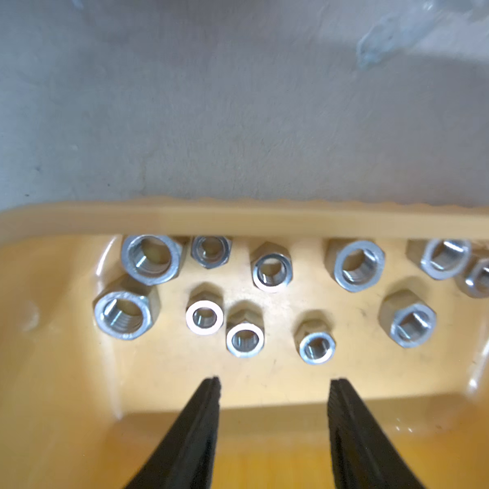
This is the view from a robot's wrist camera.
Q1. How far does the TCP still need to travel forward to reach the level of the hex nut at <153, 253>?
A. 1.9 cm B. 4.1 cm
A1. B

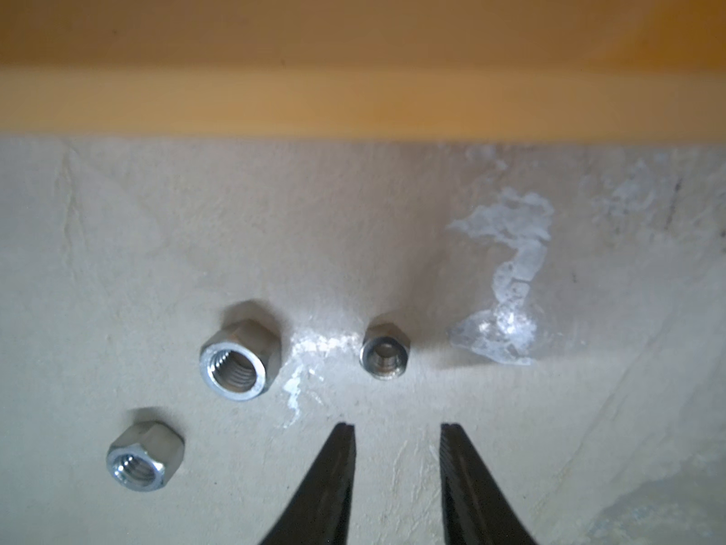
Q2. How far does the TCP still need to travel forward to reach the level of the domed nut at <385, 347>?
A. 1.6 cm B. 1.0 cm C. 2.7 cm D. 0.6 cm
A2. C

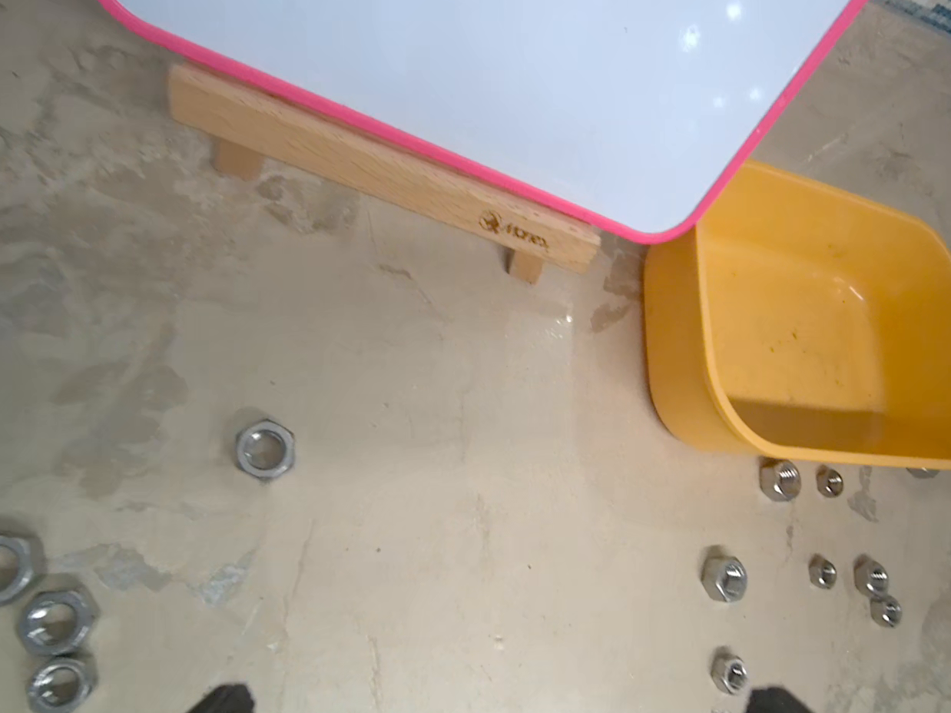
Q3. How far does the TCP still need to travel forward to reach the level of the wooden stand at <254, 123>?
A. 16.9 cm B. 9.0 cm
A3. A

